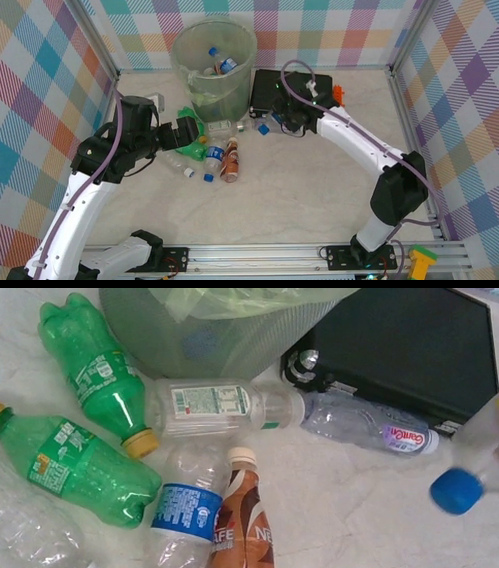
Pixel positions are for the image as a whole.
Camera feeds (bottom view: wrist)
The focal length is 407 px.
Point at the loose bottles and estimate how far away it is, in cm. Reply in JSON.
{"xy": [240, 543], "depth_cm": 35.7}
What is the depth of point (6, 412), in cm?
33.4
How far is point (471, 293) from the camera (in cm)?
71.9
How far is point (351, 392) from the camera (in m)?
0.474
